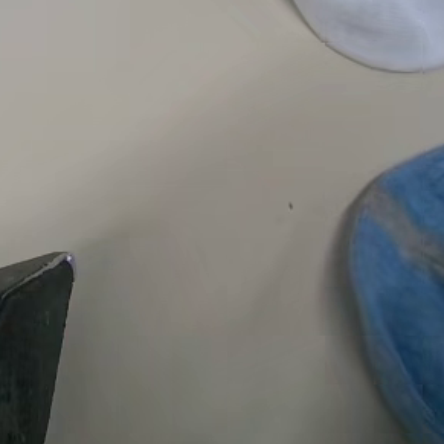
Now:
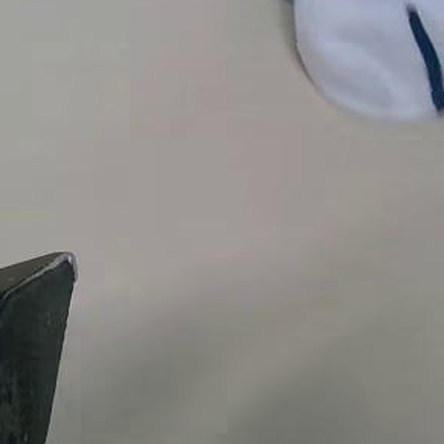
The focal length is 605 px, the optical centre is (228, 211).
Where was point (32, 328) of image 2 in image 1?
on the gripper
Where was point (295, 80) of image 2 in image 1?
[282, 26]
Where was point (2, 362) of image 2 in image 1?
on the gripper
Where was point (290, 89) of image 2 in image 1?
[278, 42]
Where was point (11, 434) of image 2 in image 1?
on the gripper
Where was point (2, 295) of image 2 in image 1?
on the gripper
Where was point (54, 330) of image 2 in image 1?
on the gripper
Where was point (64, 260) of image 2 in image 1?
on the gripper
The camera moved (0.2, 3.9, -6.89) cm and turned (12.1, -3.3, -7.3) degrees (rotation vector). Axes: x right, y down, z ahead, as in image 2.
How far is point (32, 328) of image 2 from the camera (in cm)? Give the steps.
In image 1: it moves with the camera, so can't triangulate
Depth ≈ 8.1 cm
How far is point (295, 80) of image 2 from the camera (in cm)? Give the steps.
In image 1: (282, 26)
Lens distortion: small
Without the rotation = (282, 26) rotated by (-12.1, 3.3, 7.3) degrees = (329, 168)
Parallax in y = 168 − 80 = 88 px
Pixels from centre = 168 − 211 = -43 px
Depth = (focal length × move down − pixels from centre × move ahead) / parallax = (605 × 3.9 − (-43) × (-6.89)) / 88 = (2359.5 − 296.27) / 88 = 2063.23 / 88 = 23.4 cm
